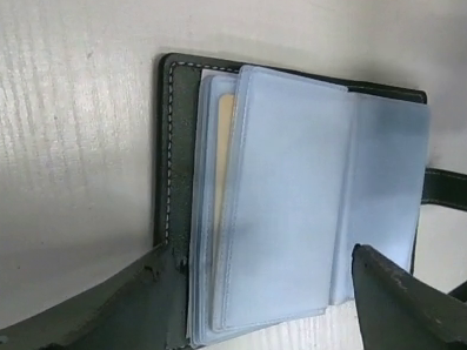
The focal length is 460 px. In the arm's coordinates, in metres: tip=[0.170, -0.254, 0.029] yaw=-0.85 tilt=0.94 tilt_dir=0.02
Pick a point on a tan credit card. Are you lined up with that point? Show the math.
Tan credit card: at (226, 105)
Spot straight below the gripper: (226, 240)
Gap right in the image ≈ 0.001 m
Gap up in the image ≈ 0.047 m
Image right, in the arm's axes = (cos(yaw), sin(yaw)) = (cos(-0.85), sin(-0.85)) = (0.660, -0.751)
Image up, in the arm's axes = (-sin(yaw), cos(yaw)) = (0.751, 0.660)
Move = gap right * image right + gap up * image up = 0.001 * (0.660, -0.751) + 0.047 * (0.751, 0.660) = (0.036, 0.030) m
New position = tip + move = (0.170, -0.254) + (0.036, 0.030) = (0.206, -0.224) m
Distance to move = sqrt(0.036^2 + 0.030^2) = 0.047 m
Lined up (within 0.02 m)? 0.047 >= 0.02, so no
